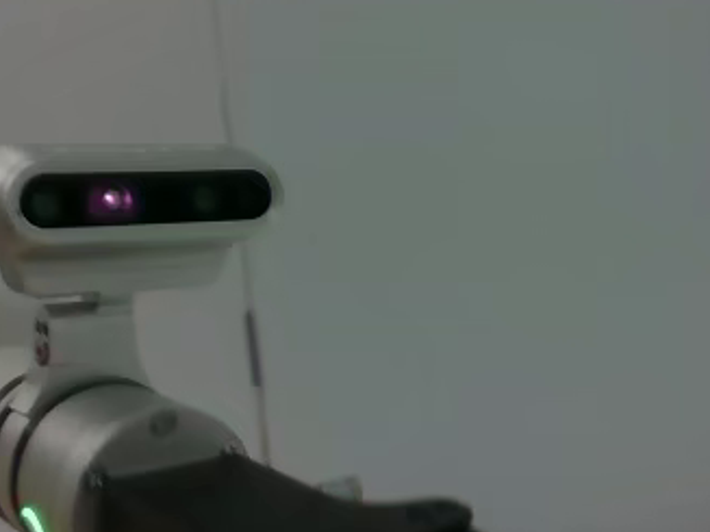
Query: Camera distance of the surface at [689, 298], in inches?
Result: I'd say 33.2 in.
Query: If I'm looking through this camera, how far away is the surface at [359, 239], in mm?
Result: 806 mm.
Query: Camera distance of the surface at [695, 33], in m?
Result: The camera is 0.817 m from the surface at [695, 33].
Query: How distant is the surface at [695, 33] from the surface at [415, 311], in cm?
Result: approx 25.0 cm
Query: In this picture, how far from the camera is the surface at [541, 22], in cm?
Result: It's about 80.3 cm away.
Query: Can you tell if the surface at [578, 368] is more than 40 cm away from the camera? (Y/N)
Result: Y.
